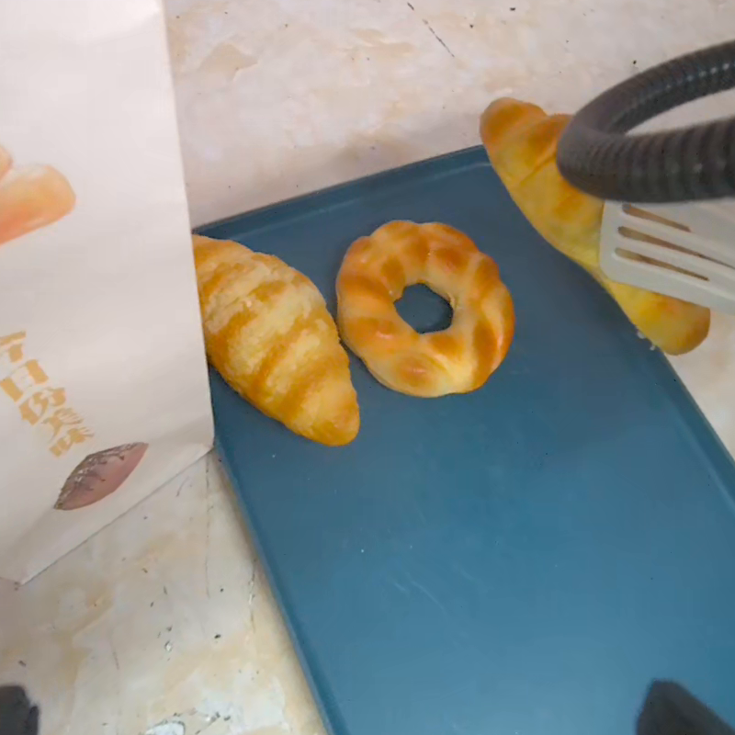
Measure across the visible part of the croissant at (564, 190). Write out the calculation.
Real span ≈ 15.2 cm
Endpoints: (498, 99), (681, 353)
Apparent span = √((681 − 498)² + (353 − 99)²) = 313 px
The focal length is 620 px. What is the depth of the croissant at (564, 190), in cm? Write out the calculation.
Depth = focal length × real span / apparent span = 620 × 15.2 / 313 = 30.1 cm
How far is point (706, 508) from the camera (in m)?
0.36
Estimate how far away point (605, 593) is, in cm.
32.6
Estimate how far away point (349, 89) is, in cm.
44.4
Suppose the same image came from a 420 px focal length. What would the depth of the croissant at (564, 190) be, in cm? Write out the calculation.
Depth = focal length × real span / apparent span = 420 × 15.2 / 313 = 20.4 cm
